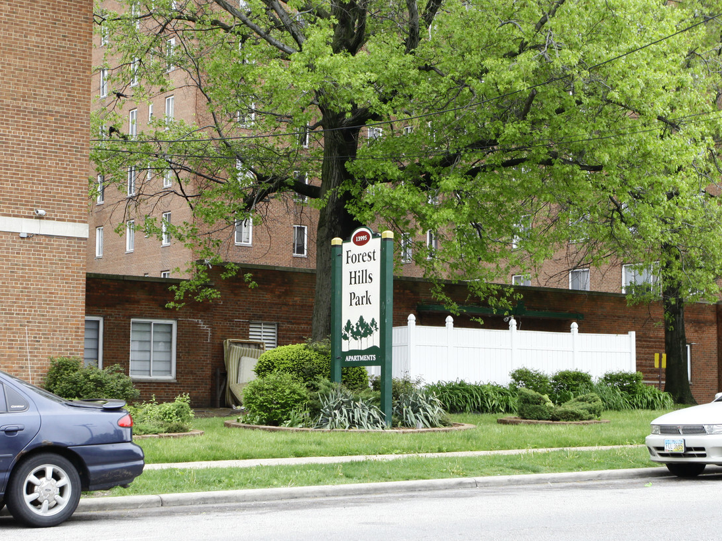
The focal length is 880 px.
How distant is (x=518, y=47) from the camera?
61.7 feet

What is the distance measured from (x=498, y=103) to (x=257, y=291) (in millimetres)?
9403

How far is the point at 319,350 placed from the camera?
58.0ft

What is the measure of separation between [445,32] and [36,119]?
892cm

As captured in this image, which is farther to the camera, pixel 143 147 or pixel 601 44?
pixel 143 147

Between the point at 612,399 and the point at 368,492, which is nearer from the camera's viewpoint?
the point at 368,492

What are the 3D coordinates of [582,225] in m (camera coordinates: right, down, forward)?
(6.36, -1.30, 25.20)

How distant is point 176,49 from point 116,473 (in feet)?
58.3

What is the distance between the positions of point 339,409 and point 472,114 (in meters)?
7.31

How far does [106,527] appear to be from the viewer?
8.09 metres

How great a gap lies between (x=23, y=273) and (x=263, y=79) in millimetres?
8370

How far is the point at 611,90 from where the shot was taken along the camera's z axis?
18182 millimetres

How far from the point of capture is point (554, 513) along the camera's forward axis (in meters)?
8.69

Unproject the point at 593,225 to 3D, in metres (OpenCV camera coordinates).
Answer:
(6.15, -1.19, 23.29)

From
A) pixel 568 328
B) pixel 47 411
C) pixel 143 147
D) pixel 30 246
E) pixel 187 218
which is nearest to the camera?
pixel 47 411

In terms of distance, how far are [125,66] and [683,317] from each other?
1880cm

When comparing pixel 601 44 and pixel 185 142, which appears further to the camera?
pixel 185 142

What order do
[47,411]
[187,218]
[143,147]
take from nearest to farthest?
[47,411] → [143,147] → [187,218]

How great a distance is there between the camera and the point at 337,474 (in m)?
10.9

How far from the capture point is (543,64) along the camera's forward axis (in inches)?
711

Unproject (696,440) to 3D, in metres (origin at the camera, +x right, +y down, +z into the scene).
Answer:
(4.28, 2.17, 11.21)

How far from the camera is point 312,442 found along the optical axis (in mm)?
13696

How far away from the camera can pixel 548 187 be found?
20417 mm
